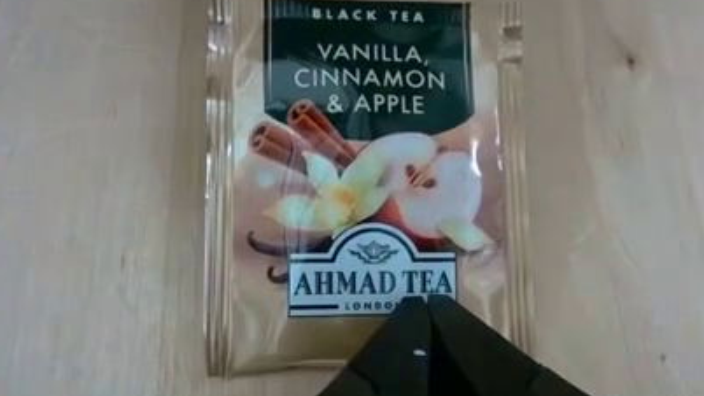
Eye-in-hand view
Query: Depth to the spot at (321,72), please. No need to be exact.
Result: 12 cm
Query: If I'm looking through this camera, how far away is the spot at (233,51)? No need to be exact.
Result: 12 cm
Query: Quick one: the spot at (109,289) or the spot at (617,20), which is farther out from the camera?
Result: the spot at (617,20)
